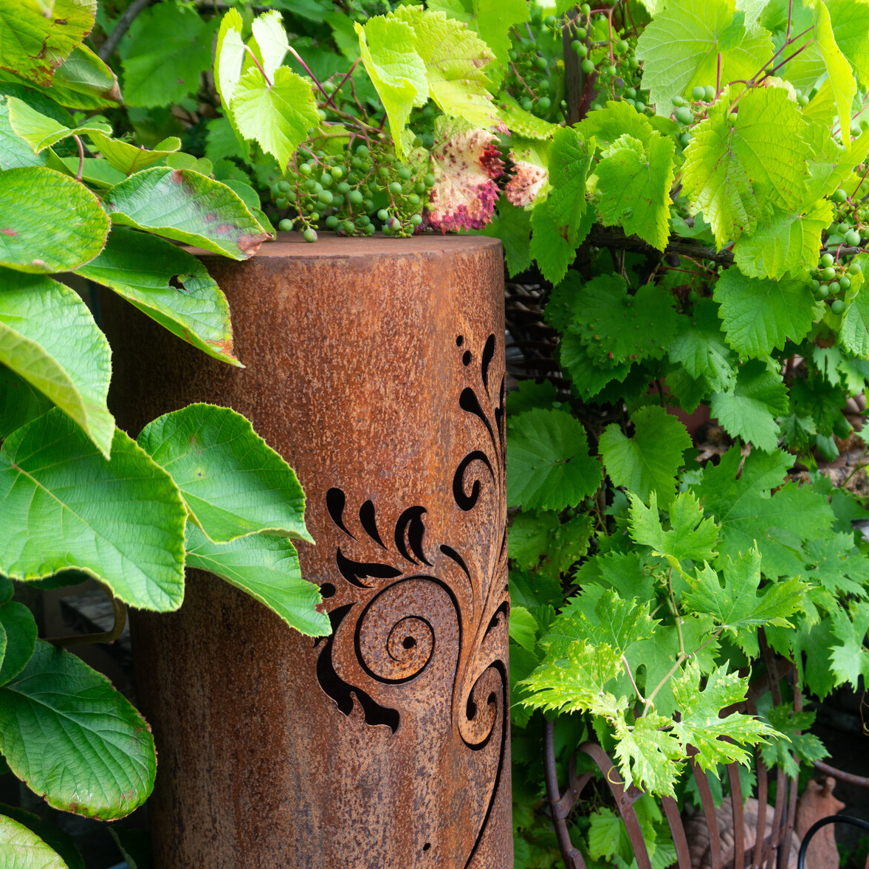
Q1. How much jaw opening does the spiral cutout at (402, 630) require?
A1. 85 millimeters

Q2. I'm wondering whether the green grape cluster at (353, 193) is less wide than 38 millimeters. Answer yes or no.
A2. no

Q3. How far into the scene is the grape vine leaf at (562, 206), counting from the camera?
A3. 913 millimeters

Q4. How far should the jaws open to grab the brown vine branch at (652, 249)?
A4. 11 millimeters

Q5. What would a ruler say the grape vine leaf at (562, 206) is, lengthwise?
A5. 133 millimeters

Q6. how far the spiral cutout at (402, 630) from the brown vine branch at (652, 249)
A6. 463 millimeters

